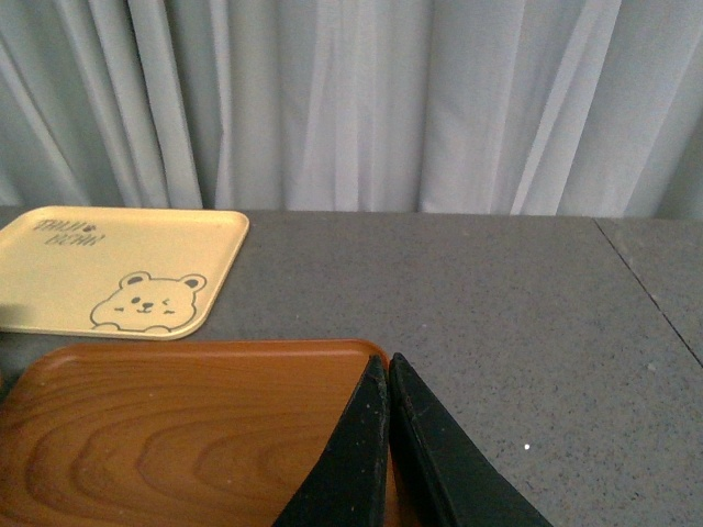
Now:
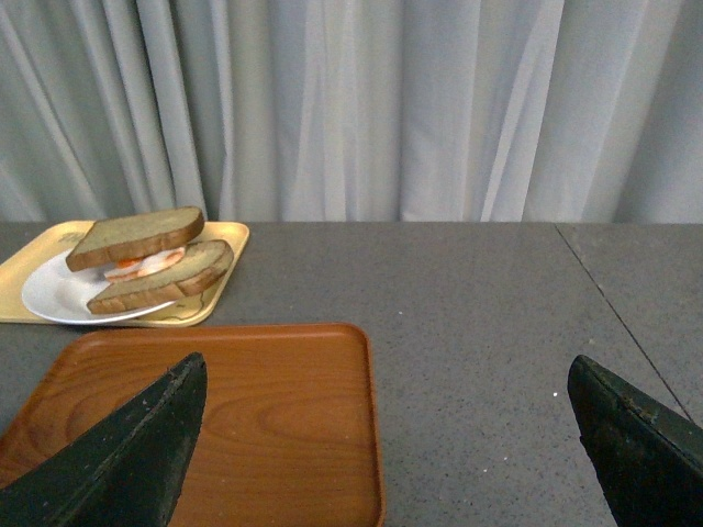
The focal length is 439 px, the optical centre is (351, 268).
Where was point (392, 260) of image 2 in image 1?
[412, 260]
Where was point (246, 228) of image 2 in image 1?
[246, 219]
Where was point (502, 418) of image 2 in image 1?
[553, 467]
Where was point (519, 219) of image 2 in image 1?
[553, 212]
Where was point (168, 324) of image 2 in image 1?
[155, 336]
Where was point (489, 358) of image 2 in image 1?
[532, 386]
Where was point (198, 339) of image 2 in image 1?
[189, 356]
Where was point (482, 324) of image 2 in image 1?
[521, 342]
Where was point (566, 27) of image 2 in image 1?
out of view
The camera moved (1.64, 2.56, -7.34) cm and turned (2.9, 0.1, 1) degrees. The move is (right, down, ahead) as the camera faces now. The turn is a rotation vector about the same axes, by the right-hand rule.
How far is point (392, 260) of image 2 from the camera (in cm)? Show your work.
Same point in image 1: (412, 260)
Lens distortion: small
Corrected for the turn = (412, 260) rotated by (-2.9, -0.1, -1) degrees = (411, 281)
Parallax in y = 281 - 260 = 21 px
Pixels from centre = 281 - 268 = 13 px
Depth = (focal length * move down - pixels from centre * move ahead) / parallax = (439 * 2.56 - 13 * (-7.34)) / 21 = (1123.84 - (-95.42)) / 21 = 1219.26 / 21 = 58.1 cm
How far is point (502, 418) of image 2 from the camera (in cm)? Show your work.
Same point in image 1: (553, 467)
Lens distortion: small
Corrected for the turn = (553, 467) rotated by (-2.9, -0.1, -1) degrees = (561, 491)
Parallax in y = 491 - 418 = 73 px
Pixels from centre = 491 - 268 = 223 px
Depth = (focal length * move down - pixels from centre * move ahead) / parallax = (439 * 2.56 - 223 * (-7.34)) / 73 = (1123.84 - (-1636.82)) / 73 = 2760.66 / 73 = 37.8 cm
